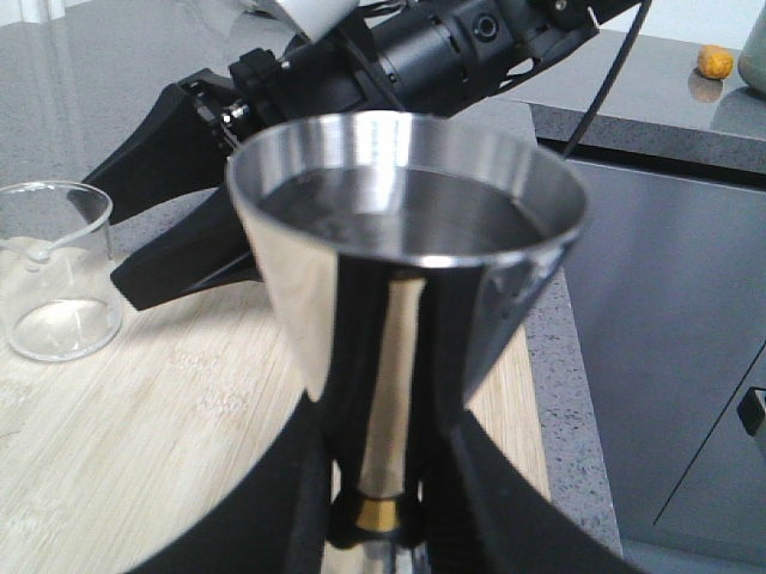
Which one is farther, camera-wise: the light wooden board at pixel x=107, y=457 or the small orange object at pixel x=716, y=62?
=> The small orange object.
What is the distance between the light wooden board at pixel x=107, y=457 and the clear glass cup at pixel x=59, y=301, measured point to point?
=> Around 2.9 inches.
